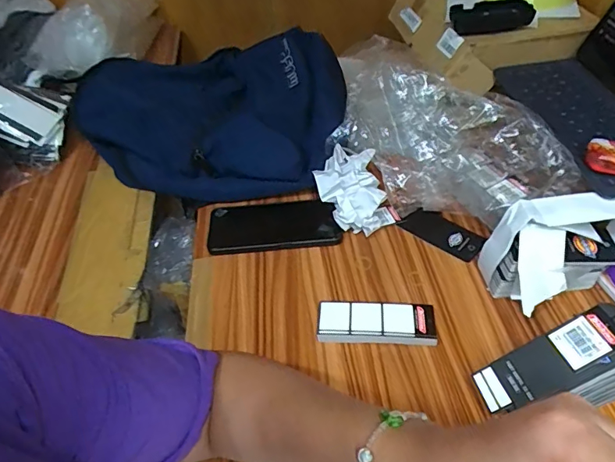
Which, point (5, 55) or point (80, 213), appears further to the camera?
point (5, 55)

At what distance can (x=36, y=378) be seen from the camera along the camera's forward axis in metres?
0.22

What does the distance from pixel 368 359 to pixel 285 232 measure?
229mm

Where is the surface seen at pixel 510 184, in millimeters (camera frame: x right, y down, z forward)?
(247, -56, 544)

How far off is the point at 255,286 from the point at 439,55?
0.46 m

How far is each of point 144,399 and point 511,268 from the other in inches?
14.65

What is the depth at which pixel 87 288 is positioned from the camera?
1.761 ft

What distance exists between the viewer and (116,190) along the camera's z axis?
0.66m

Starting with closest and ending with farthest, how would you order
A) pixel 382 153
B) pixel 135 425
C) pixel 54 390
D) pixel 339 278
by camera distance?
pixel 54 390, pixel 135 425, pixel 339 278, pixel 382 153

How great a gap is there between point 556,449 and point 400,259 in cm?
38.3

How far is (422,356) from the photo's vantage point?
1.507 feet

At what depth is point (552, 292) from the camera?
0.43 m

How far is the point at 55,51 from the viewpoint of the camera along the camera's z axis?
2.685ft

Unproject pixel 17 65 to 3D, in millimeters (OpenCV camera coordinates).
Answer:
(-522, -297, 806)

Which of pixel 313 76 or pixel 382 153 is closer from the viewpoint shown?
pixel 382 153

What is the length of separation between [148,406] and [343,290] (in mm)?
290

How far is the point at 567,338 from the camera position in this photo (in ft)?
1.25

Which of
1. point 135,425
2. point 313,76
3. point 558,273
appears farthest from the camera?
point 313,76

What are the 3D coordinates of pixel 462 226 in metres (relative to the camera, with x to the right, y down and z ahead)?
(0.201, -0.006, 0.582)

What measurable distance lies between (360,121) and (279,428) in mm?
417

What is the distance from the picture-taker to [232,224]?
0.62 meters

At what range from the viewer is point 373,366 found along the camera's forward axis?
1.520 ft

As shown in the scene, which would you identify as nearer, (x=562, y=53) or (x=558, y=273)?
(x=558, y=273)
